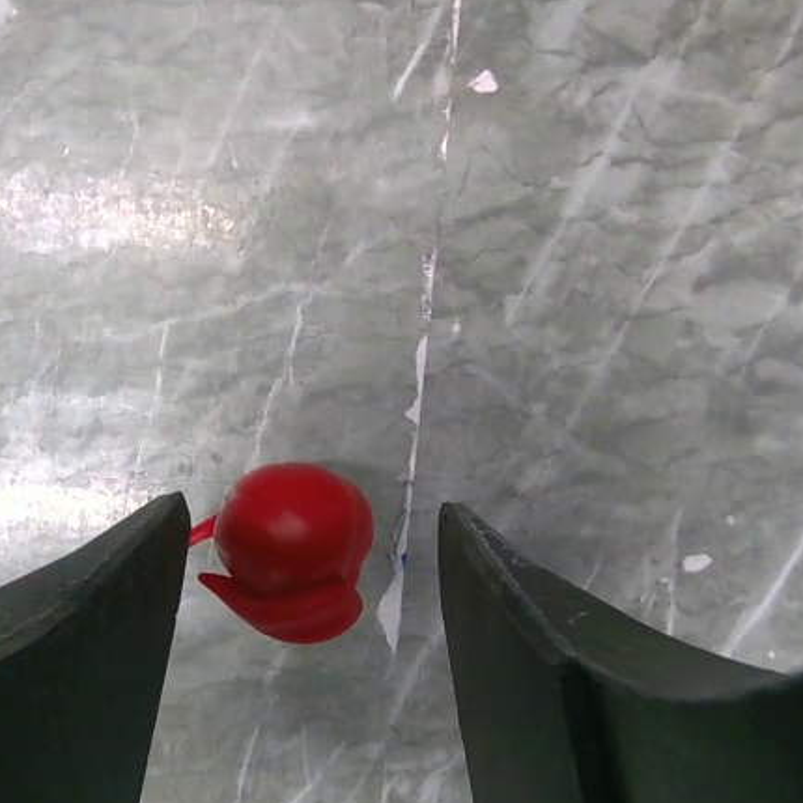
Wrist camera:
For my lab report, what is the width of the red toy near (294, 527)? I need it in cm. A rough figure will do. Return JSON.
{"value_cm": 4}
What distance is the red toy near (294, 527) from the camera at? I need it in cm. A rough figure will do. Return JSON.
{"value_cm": 15}
